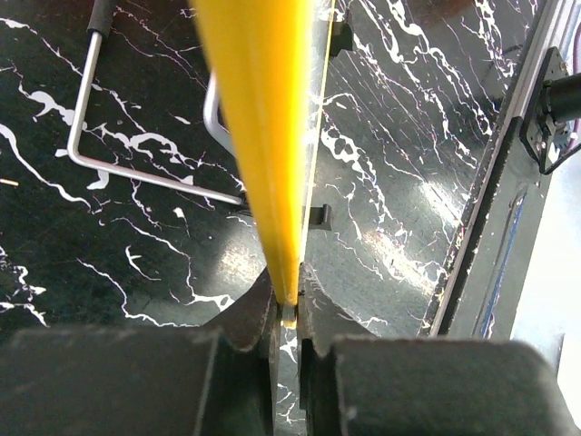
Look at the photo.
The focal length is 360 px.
Range to the spot at column 61, row 111 (millimetres)? Use a full sentence. -> Relative to the camera, the spot at column 61, row 111 sits at a depth of 191 millimetres.
How far does the camera sit from the spot at column 103, row 91 (millimetres)? Use a full sentence. -> From the viewpoint of this photo, the spot at column 103, row 91 is 202 millimetres away.
which of the spot at column 85, row 83 and the spot at column 393, row 191 does the camera see from farther away
Use a full sentence. -> Comparing the spot at column 393, row 191 and the spot at column 85, row 83, the more distant object is the spot at column 393, row 191.
What's the depth to the spot at column 562, row 153 (millimetres)? Use a full sentence. -> The distance from the camera to the spot at column 562, row 153 is 549 millimetres.
Not the pixel distance, the real one: how far is the spot at column 220, row 242 from the spot at column 156, row 192 (millimetres)? Use a full sentence. -> Going straight from the spot at column 220, row 242 to the spot at column 156, row 192 covers 52 millimetres.
Tell me the distance from the viewpoint to the spot at column 156, row 192. (in millimetres) Use a full sentence. -> The spot at column 156, row 192 sits 217 millimetres from the camera.
Find the depth of the spot at column 220, row 242. (in millimetres) Use a full sentence. -> The spot at column 220, row 242 is at a depth of 239 millimetres.
